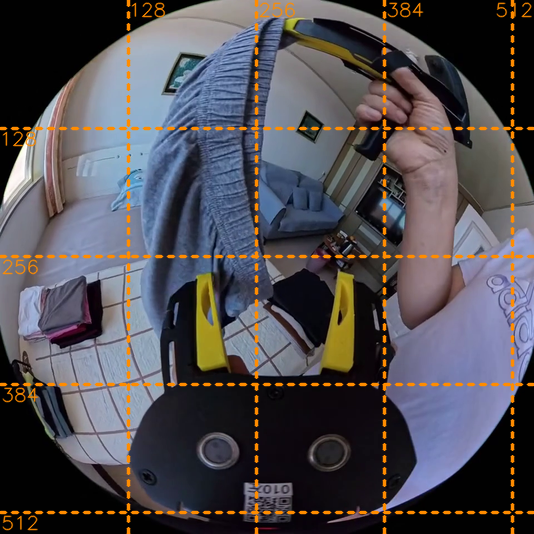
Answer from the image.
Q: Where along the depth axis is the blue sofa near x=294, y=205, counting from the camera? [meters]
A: It's 2.96 meters away.
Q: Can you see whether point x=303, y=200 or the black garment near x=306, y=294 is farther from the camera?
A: Point x=303, y=200, it's more distant.
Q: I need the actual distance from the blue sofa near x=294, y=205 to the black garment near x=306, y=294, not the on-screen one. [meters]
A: Looks like 2.56 meters.
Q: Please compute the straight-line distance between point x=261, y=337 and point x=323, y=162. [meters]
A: Somewhere around 4.23 meters.
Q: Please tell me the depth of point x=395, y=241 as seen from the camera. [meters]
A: I'd say 3.14 meters.
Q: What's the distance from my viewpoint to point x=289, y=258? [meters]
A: Around 2.58 meters.
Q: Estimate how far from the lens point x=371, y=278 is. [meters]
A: Around 3.37 meters.
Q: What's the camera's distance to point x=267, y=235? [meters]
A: About 2.40 meters.
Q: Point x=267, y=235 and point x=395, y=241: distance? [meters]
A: Close to 3.32 meters.
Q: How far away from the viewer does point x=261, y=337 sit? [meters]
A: I'd estimate 0.83 meters.
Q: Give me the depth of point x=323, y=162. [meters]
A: 3.26 meters from the camera.
